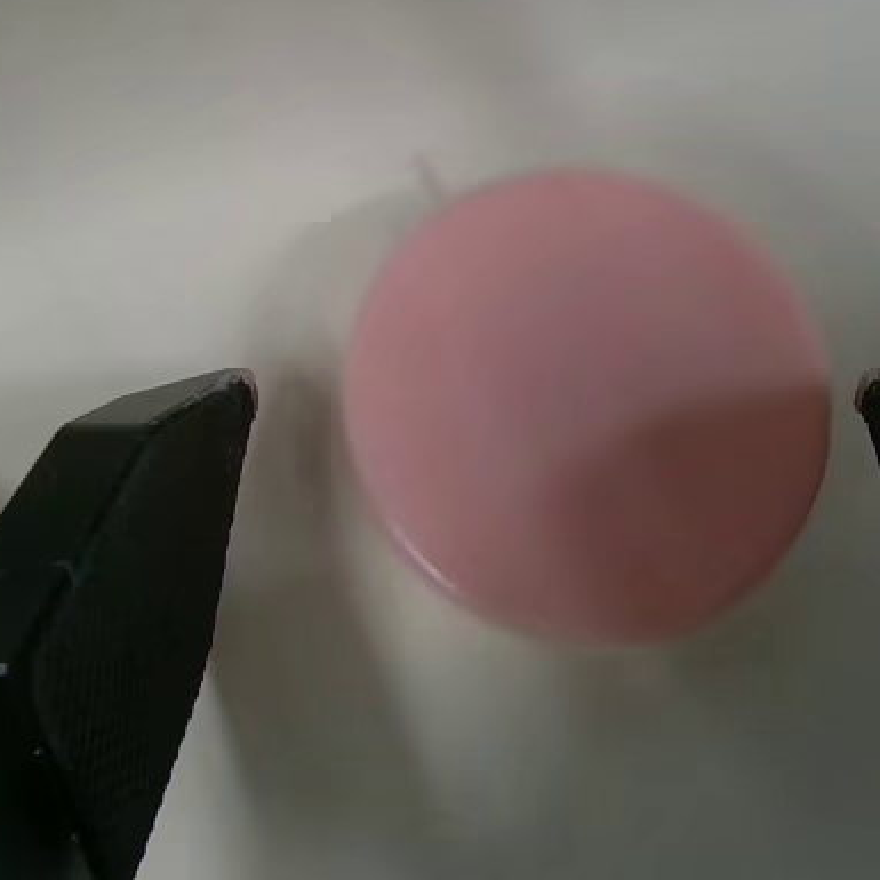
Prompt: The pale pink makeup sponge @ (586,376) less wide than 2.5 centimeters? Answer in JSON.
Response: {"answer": false}

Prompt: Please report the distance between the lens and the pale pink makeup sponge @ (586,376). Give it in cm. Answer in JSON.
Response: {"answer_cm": 9.8}

